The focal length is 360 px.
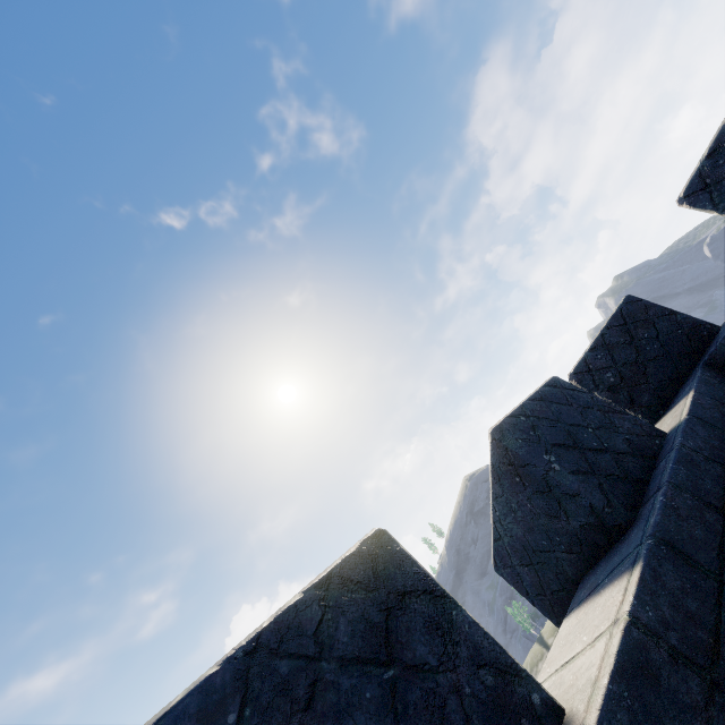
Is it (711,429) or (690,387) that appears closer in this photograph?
(711,429)

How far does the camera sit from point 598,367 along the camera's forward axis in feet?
14.2

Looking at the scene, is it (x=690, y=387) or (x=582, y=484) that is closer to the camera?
(x=582, y=484)

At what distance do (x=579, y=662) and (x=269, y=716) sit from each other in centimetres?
130

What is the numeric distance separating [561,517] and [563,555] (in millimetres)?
312

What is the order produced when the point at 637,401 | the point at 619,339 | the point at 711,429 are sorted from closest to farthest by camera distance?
the point at 711,429
the point at 637,401
the point at 619,339

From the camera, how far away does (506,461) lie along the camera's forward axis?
2.65 metres

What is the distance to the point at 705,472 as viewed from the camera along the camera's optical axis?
2229 mm

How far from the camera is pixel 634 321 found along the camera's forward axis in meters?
4.39

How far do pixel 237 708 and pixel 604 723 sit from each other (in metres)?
1.17

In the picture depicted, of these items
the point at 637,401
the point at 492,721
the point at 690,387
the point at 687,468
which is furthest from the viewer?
the point at 637,401

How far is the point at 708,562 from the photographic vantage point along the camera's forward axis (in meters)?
1.68

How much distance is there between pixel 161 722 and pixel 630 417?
3.62m

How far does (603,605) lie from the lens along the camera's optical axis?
1.74m

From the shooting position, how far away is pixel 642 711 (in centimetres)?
116

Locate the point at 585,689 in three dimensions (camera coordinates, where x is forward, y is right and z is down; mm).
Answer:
(1335, 820, 1204)

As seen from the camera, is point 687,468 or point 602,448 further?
point 602,448

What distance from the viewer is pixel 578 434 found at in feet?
9.20

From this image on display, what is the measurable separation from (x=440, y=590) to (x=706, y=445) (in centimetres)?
221

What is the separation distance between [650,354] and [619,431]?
189 cm

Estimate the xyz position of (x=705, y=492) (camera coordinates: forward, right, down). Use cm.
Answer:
(208, 197, 74)

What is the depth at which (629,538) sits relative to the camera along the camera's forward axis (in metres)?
2.06

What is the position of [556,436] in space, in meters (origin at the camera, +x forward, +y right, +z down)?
(2.74, 1.47, 0.56)
